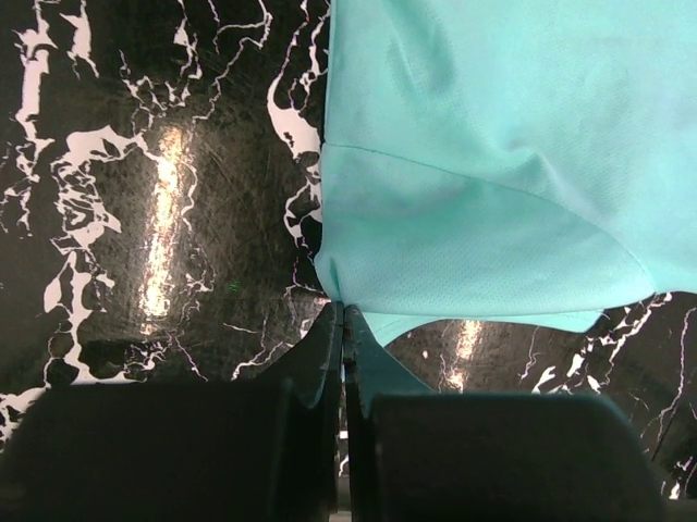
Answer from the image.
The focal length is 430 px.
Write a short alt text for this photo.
A robot gripper meets the edge of a turquoise garment lying on a black and white marbled surface.
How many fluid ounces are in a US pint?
16 fluid ounces
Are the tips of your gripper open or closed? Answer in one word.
Closed
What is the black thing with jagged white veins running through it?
A marbled surface
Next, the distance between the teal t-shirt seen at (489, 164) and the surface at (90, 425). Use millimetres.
around 191 millimeters
